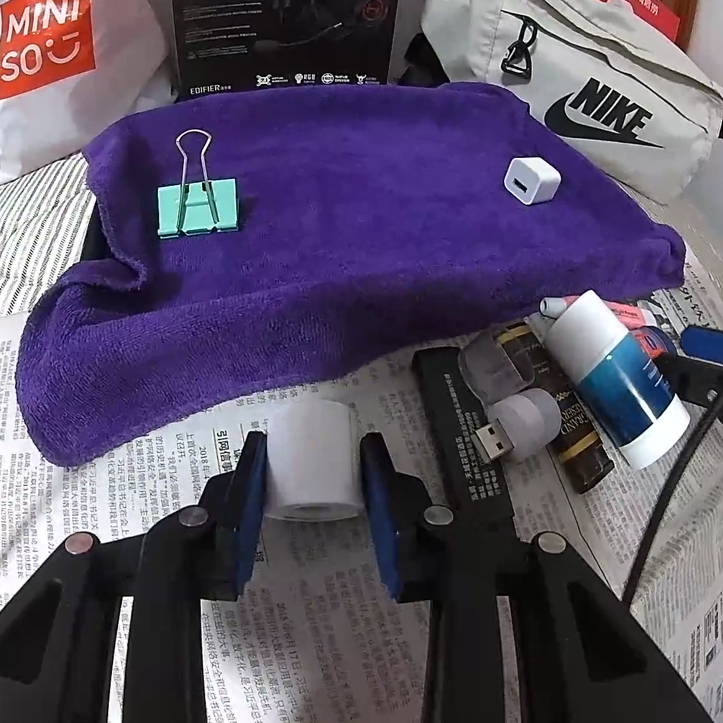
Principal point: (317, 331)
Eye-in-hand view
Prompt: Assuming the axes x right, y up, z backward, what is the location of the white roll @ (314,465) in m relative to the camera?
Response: (0.000, -0.032, -0.099)

